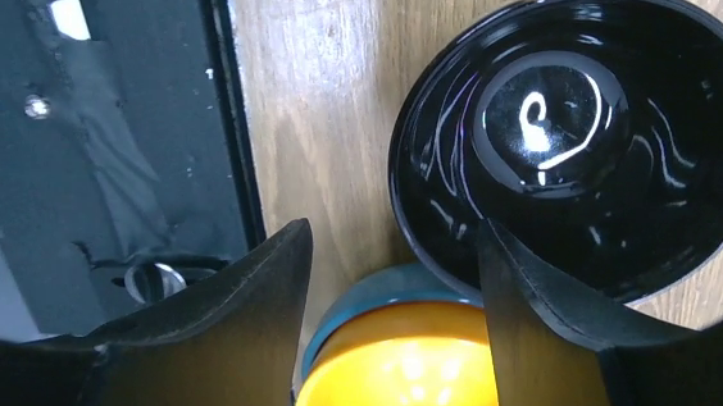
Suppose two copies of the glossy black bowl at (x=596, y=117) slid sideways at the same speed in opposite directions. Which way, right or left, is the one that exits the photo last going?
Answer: Left.
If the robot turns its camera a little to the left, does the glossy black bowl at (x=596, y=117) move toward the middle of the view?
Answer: No.
